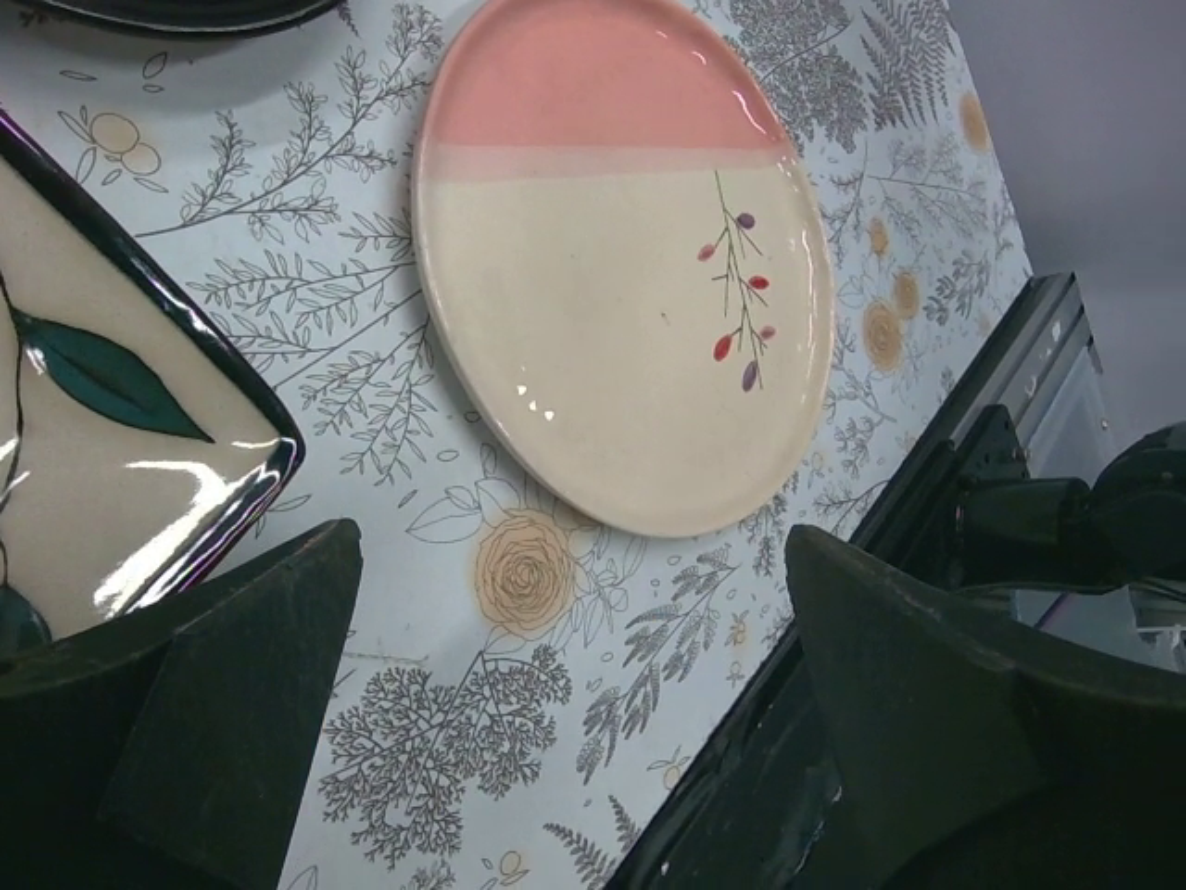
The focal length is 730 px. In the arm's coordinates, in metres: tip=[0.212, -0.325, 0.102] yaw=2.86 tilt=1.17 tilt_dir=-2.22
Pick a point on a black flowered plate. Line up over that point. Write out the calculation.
Black flowered plate: pixel (145, 444)
Where the gripper would land: (393, 547)
Offset right in the picture ≈ -0.070 m
Offset up in the picture ≈ 0.019 m
Picture right, in the arm's axes = (cos(yaw), sin(yaw)) = (cos(2.86), sin(2.86)) = (-0.961, 0.278)
Picture up, in the arm's axes = (-sin(yaw), cos(yaw)) = (-0.278, -0.961)
Move = offset right · picture right + offset up · picture up = -0.070 · (-0.961, 0.278) + 0.019 · (-0.278, -0.961) = (0.062, -0.038) m
New position = tip + move = (0.212, -0.325) + (0.062, -0.038) = (0.274, -0.363) m
Distance to move = √(0.062² + (-0.038)²) = 0.073 m
Lined up to begin with (within 0.02 m)? 0.073 ≥ 0.02, so no
